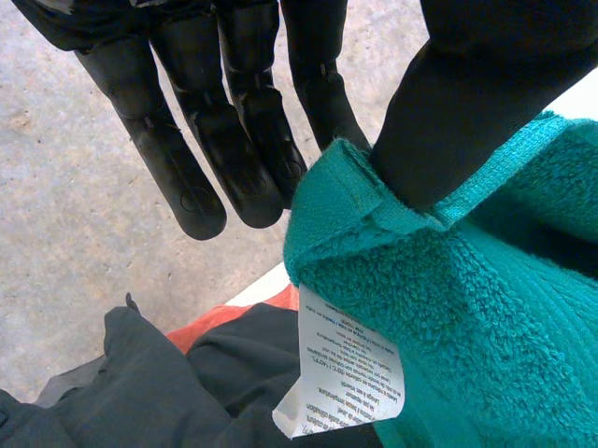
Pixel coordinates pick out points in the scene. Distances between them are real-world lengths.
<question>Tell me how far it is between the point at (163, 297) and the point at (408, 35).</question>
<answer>Roughly 73.0 cm.</answer>
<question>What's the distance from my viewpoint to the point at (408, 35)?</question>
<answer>Roughly 79.1 cm.</answer>
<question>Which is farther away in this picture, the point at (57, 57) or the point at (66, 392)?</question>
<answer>The point at (57, 57).</answer>
